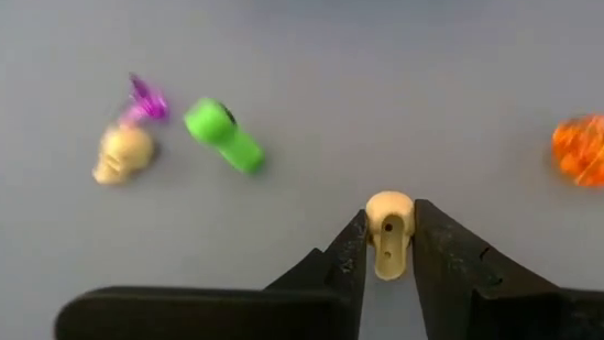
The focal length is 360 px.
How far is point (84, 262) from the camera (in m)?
0.125
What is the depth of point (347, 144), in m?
0.129
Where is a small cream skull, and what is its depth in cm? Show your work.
Location: (125, 142)
Opposite edges: (117, 183), (132, 126)
Size in the image = √((132 − 117)² + (183 − 126)²) = 59 px
True size ≈ 2.2 cm
Depth = focal length × true size ÷ size in the image = 360 × 2.2 ÷ 59 = 13.4 cm
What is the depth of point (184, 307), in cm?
3.5
